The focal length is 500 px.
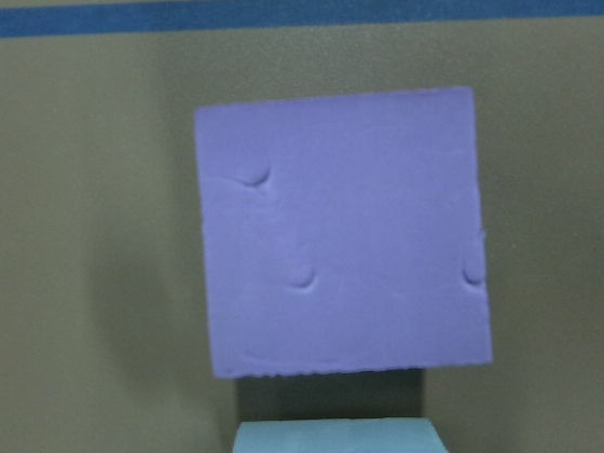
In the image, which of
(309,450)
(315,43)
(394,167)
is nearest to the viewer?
(394,167)

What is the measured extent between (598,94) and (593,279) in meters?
0.062

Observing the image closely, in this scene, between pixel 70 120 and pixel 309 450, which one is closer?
pixel 309 450

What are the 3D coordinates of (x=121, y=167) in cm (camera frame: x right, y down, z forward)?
(-6.3, -2.0, 17.1)

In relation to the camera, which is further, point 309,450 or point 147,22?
point 147,22

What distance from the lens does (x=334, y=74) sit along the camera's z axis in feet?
0.549

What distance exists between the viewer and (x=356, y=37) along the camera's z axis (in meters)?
0.167

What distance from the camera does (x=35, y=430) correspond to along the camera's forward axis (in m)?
0.177

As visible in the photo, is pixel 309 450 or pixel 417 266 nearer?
pixel 417 266

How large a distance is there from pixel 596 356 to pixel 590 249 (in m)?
0.036

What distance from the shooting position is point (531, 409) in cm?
17.2

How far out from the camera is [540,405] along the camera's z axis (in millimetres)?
172

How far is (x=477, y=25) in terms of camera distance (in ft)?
0.542

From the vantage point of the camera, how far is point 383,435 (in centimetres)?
15.3

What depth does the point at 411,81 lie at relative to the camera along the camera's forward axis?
0.547ft

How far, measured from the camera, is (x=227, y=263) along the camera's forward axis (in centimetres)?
11.0

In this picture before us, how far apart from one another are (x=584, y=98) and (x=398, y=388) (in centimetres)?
11.6

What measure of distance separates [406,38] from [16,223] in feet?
0.488

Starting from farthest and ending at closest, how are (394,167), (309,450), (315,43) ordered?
(315,43), (309,450), (394,167)

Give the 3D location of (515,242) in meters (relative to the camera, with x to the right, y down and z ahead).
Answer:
(0.072, 0.005, 0.169)

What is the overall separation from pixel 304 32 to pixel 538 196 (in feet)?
0.316

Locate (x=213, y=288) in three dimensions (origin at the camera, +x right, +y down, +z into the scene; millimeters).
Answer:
(-20, 14, 111)

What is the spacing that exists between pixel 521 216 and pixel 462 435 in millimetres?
78
